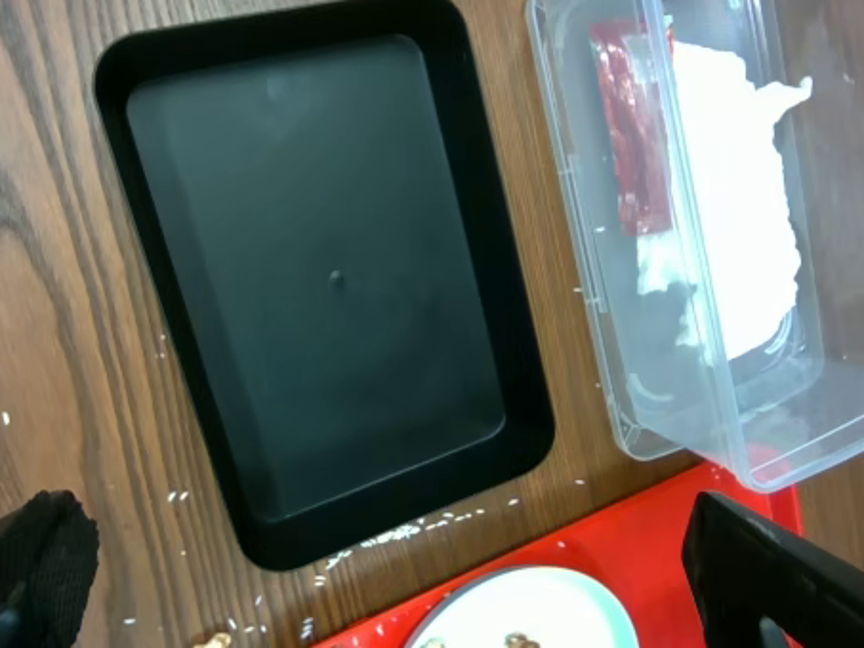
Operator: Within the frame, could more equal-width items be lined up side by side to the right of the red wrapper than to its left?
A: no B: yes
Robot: A
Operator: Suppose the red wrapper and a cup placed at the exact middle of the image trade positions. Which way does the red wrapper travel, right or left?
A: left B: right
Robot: A
